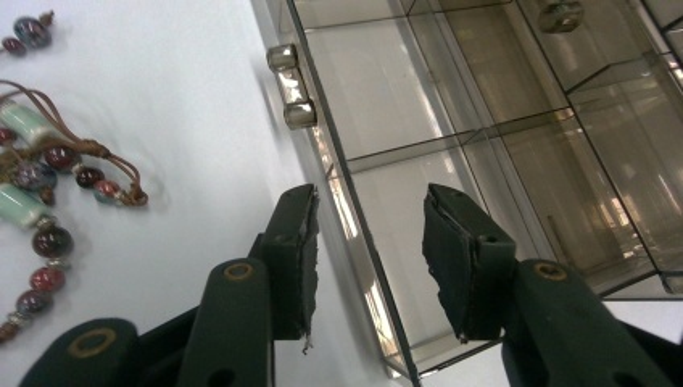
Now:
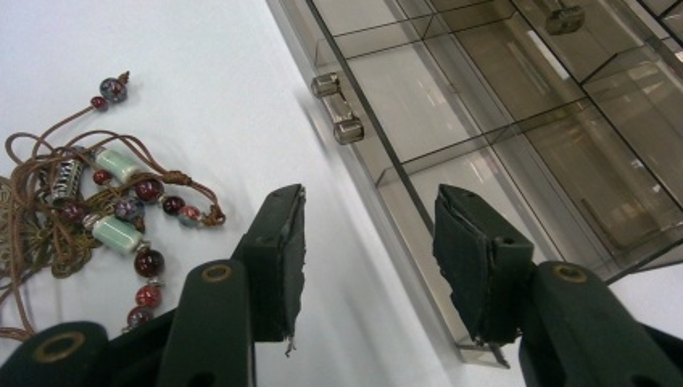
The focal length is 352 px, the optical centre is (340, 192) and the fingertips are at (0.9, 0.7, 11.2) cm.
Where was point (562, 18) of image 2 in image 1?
[558, 14]
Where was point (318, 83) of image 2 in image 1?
[273, 54]
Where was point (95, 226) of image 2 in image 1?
out of view
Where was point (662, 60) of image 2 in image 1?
[657, 76]
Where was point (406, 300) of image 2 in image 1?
[339, 307]
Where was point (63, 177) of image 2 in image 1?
out of view
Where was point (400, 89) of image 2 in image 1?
[372, 71]
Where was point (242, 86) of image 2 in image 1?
[192, 45]
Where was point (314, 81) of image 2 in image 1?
[270, 51]
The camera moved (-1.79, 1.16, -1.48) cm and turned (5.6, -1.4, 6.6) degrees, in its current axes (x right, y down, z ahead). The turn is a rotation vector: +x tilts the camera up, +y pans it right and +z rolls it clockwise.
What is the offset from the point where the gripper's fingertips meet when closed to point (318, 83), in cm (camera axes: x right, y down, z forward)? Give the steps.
In image 1: (273, 54)
Lens distortion: small
Without the rotation = (273, 54) rotated by (-5.6, 1.4, -6.6) degrees = (271, 101)
Disparity in x = 271 - 318 = -47 px
Pixels from centre = 271 - 340 = -69 px
Depth = (focal length * move right - pixels from centre * move ahead) / disparity = (352 * (-1.79) - (-69) * (-1.48)) / (-47) = (-630.08 - 102.12) / (-47) = -732.2 / (-47) = 15.6 cm
Right of the camera = (x - centre x) * depth / focal length = (318 - 340) * 15.6 / 352 = -1.0 cm
Down from the camera = (y - centre y) * depth / focal length = (83 - 192) * 15.6 / 352 = -4.8 cm
Offset = (right, down, depth) - fingertips = (-1.0, -4.8, 15.6) - (0.9, 0.7, 11.2) = (-1.9, -5.5, 4.4) cm
Between the fingers? no
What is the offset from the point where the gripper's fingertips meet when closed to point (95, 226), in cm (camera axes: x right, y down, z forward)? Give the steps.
In image 1: out of view, so can't triangulate
Depth by eye: about 12.4 cm
Right of the camera = (x - centre x) * depth / focal length = (95 - 340) * 12.4 / 352 = -8.6 cm
Down from the camera = (y - centre y) * depth / focal length = (226 - 192) * 12.4 / 352 = 1.2 cm
Offset = (right, down, depth) - fingertips = (-8.6, 1.2, 12.4) - (0.9, 0.7, 11.2) = (-9.5, 0.5, 1.2) cm
Between the fingers? no
